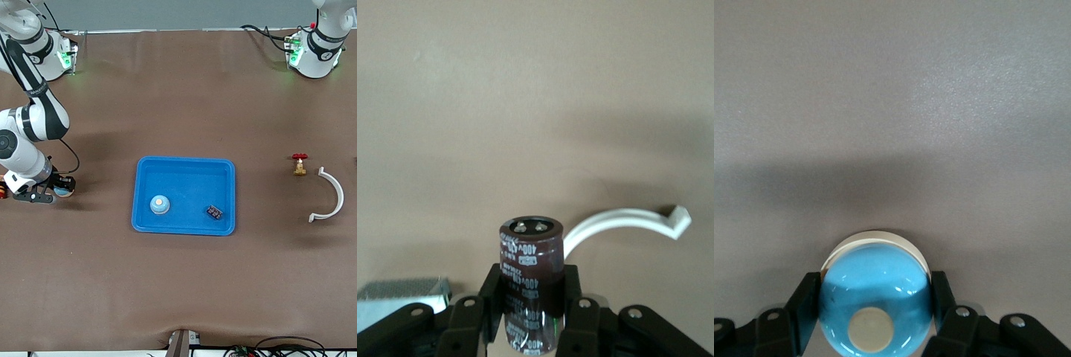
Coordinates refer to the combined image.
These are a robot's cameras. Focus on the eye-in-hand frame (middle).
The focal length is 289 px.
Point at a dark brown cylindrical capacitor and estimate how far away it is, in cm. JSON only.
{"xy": [530, 271], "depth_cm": 12.8}
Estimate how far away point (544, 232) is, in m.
0.136
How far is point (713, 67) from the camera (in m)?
0.259
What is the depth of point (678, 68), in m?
0.262
